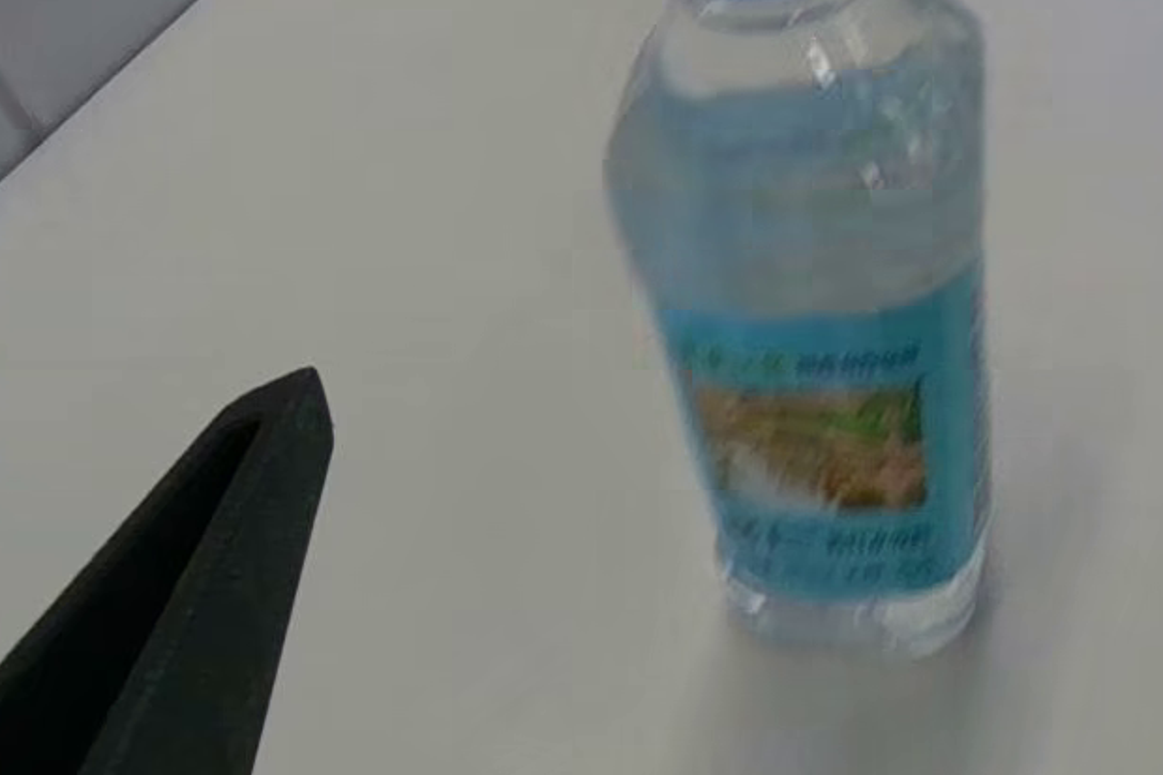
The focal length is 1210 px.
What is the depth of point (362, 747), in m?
0.281
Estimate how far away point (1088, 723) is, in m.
0.254
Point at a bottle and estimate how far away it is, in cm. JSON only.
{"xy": [796, 147], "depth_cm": 18.4}
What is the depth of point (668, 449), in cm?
32.2
